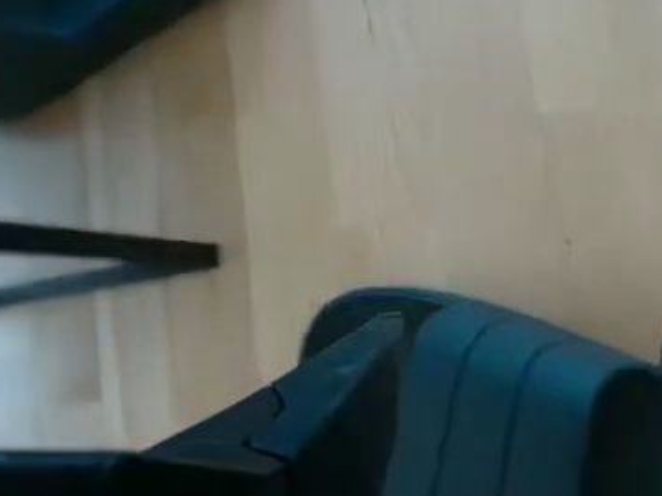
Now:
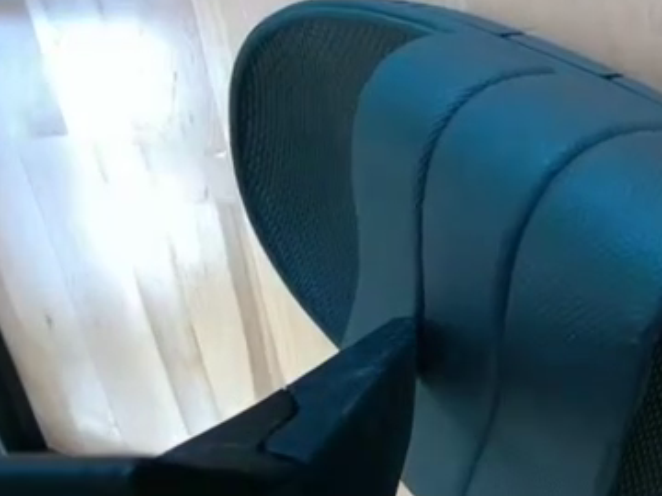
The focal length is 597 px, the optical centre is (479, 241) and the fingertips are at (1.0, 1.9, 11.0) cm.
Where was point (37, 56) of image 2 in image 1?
[93, 339]
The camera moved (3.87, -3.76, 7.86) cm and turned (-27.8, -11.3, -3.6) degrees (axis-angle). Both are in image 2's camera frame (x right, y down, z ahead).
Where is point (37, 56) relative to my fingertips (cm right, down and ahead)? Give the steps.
Same point in image 1: (93, 339)
Lens distortion: small
Corrected for the turn = (93, 339) rotated by (27.8, 11.3, 3.6) degrees = (234, 25)
Shift in x = 234 - 37 = 197 px
Pixels from centre = 234 - 479 = -245 px
Depth = (focal length × move right - pixels from centre × move ahead) / shift = (597 × 3.87 - (-245) × 7.86) / 197 = (2310.39 - (-1925.7)) / 197 = 4236.09 / 197 = 21.5 cm
Right of the camera ≈ -16.1 cm
Down from the camera ≈ -6.8 cm
From the fingertips = (right, down, depth) - fingertips = (-16.1, -6.8, 21.5) - (1.0, 1.9, 11.0) = (-17.1, -8.7, 10.5) cm
Would the fingertips close on that exact spot? no
